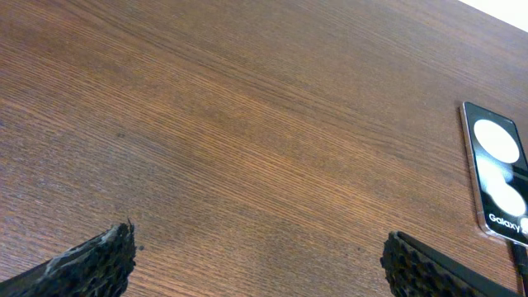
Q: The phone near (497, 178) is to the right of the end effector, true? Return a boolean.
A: True
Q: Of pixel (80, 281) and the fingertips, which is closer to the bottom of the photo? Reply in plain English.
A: Pixel (80, 281) is closer to the bottom edge than the fingertips.
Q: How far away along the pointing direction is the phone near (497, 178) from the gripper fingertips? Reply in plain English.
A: For the fingertips to be even with the phone near (497, 178), the arm must advance 161 mm.
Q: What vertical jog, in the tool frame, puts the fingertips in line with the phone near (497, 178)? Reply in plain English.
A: The up/down offset of the phone near (497, 178) from the tool axis, in the tool frame, is 75 mm down.
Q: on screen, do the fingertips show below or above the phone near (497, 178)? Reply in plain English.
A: The fingertips appear below the phone near (497, 178) in the picture.
